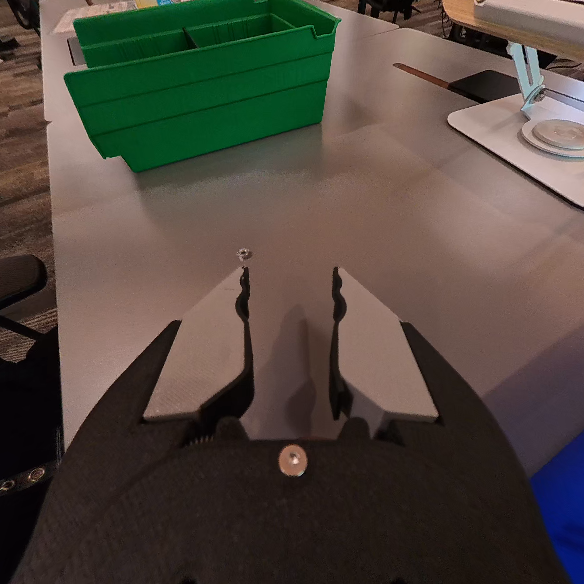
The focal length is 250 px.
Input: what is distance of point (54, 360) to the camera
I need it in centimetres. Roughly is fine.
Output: 34 cm
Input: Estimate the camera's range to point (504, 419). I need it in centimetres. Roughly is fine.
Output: 15 cm
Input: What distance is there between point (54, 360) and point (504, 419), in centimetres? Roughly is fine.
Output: 50 cm
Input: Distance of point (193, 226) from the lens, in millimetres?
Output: 255 mm
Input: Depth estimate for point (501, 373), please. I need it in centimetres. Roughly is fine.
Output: 17 cm
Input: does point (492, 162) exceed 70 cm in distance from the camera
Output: nope
